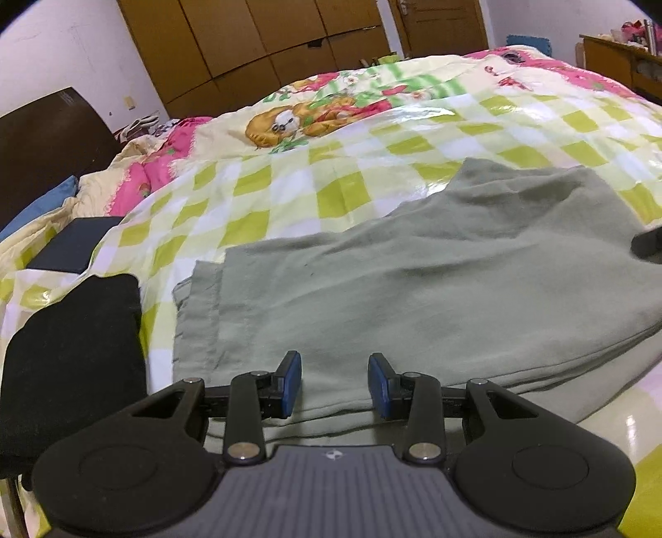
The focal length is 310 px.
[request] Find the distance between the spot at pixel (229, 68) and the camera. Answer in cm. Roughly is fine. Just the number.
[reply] 167
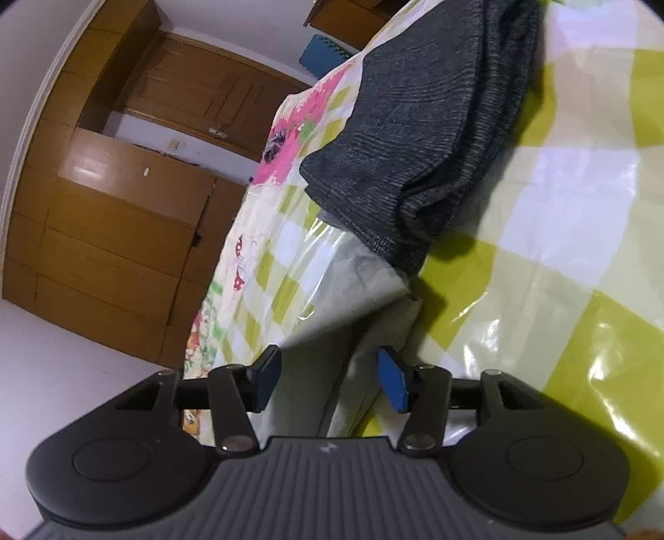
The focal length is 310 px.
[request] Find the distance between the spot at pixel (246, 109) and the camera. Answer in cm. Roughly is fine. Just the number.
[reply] 240
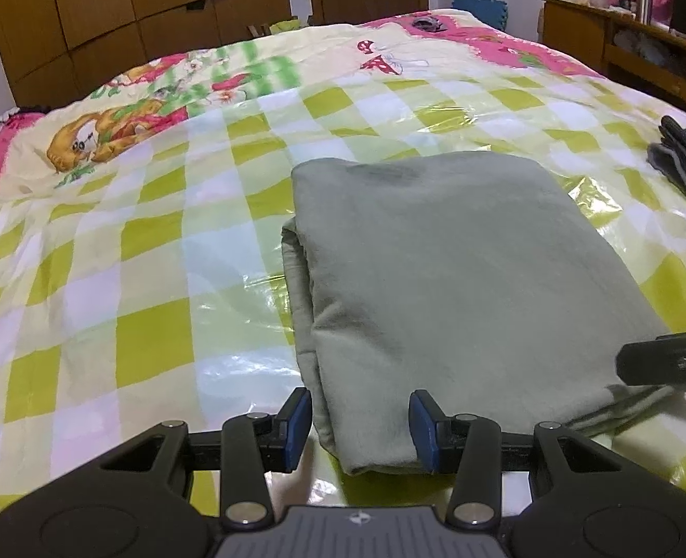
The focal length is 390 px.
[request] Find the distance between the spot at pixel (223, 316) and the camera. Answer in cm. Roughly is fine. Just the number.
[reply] 23
